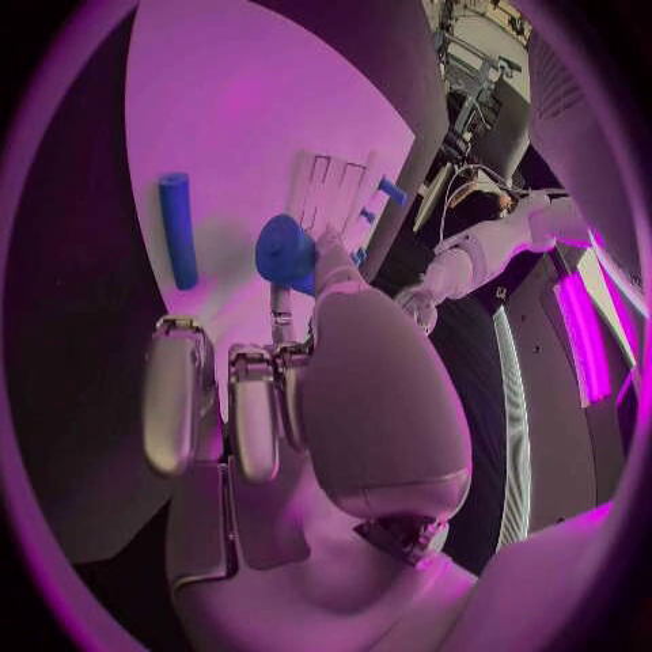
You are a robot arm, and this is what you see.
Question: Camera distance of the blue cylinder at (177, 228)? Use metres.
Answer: 0.063m

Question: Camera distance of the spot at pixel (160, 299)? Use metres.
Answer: 0.086m

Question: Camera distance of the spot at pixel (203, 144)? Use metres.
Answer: 0.061m

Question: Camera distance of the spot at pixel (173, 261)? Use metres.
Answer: 0.074m

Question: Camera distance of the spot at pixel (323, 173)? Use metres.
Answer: 0.127m

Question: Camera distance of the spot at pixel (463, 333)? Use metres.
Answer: 1.765m

